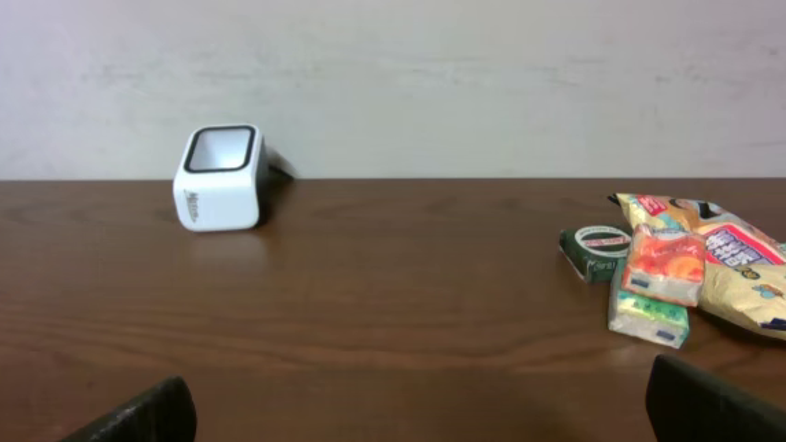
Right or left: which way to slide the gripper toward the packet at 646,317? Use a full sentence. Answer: Relative to the gripper, the packet at 646,317 is on the right.
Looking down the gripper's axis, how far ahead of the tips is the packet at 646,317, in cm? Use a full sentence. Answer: For the fingertips to be even with the packet at 646,317, the arm must advance 20.9 centimetres.
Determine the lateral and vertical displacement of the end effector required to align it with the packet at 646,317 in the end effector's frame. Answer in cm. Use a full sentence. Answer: Aligning the claw with the packet at 646,317 in the gripper's frame takes 17.7 centimetres right and 11.6 centimetres down.
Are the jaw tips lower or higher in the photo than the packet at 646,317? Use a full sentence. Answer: The jaw tips are lower in the photo.
